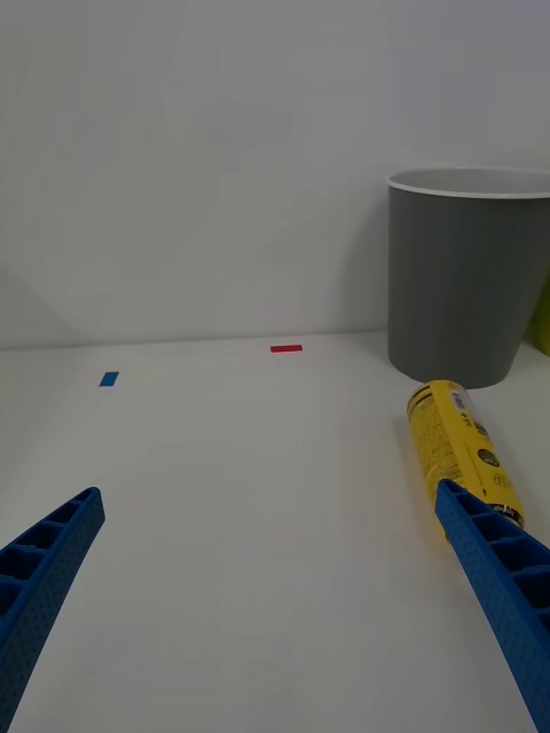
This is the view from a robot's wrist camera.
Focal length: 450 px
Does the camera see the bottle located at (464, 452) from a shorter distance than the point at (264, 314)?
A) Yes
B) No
A
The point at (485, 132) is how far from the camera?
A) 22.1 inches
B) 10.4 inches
A
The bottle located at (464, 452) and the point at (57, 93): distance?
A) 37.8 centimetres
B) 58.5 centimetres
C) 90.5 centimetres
B
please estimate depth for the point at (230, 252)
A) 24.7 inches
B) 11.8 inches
A
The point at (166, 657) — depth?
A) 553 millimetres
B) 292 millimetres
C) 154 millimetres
B
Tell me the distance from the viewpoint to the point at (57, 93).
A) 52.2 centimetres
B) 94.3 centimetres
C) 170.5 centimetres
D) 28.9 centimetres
A
